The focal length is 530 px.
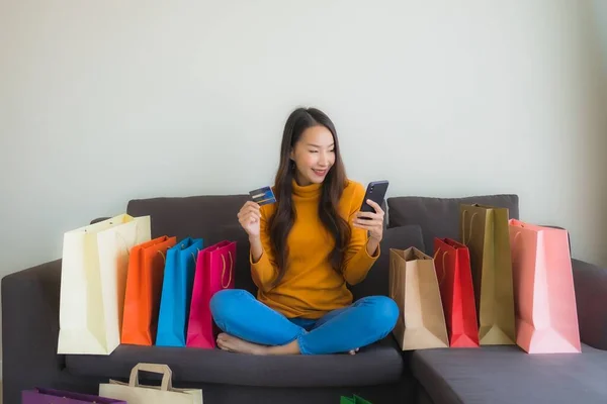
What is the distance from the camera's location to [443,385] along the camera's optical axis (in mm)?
1274

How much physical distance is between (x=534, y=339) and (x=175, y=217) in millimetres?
1321

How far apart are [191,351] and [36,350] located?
473mm

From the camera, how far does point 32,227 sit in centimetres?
236

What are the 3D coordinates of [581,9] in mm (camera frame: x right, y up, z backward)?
(1144, 794, -2170)

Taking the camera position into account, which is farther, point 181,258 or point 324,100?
point 324,100

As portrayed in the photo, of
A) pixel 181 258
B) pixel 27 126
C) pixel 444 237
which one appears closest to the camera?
pixel 181 258

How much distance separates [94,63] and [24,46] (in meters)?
0.32

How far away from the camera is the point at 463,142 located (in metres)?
2.24

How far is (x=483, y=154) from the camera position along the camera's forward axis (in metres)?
2.24

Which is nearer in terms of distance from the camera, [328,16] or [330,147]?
[330,147]

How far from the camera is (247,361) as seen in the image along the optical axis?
4.90 ft

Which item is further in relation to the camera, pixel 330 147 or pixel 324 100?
pixel 324 100

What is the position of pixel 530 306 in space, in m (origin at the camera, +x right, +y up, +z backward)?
(0.65, -0.30, -1.50)

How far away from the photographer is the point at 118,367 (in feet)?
5.04

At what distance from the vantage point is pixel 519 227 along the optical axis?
1.61m

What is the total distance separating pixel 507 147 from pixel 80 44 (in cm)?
189

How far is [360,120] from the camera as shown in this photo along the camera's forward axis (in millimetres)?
2232

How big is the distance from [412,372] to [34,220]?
1782 mm

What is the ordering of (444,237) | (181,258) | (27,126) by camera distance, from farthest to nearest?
(27,126) → (444,237) → (181,258)

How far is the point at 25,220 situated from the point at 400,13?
1869mm

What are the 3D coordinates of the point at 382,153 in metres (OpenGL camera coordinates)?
(0.34, 0.21, -2.25)

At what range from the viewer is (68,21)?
2281mm
